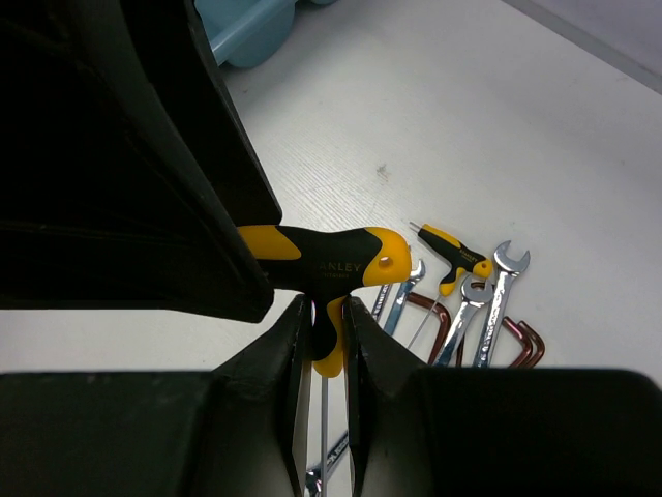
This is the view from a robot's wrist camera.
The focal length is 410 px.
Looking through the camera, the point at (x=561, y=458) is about 1.1 inches away.
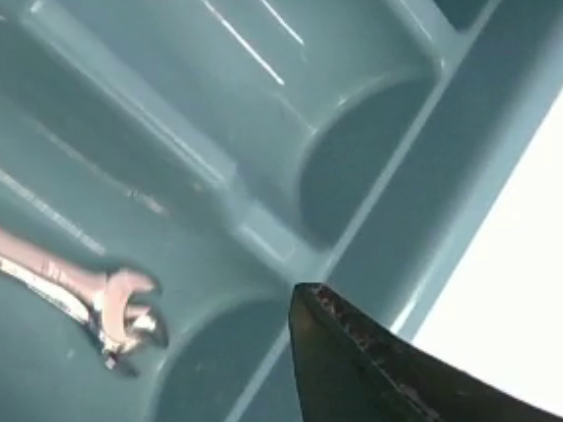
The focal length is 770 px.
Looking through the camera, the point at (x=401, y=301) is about 12.1 inches away.
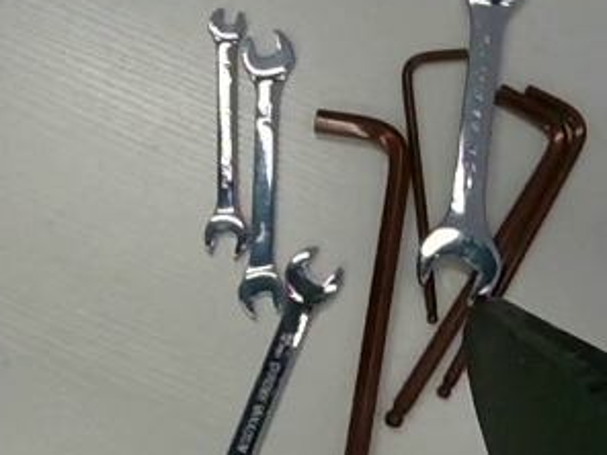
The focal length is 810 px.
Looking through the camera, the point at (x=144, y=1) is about 15.4 inches away.
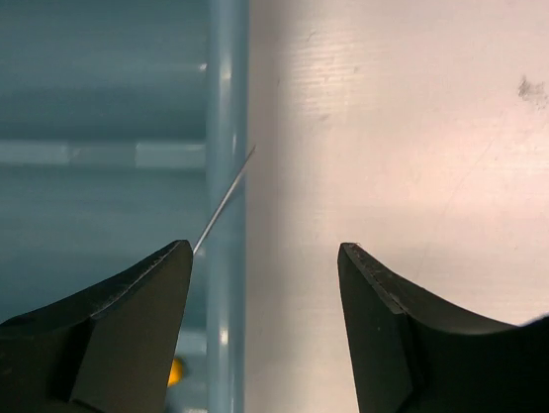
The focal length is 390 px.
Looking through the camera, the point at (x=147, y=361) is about 4.1 inches away.
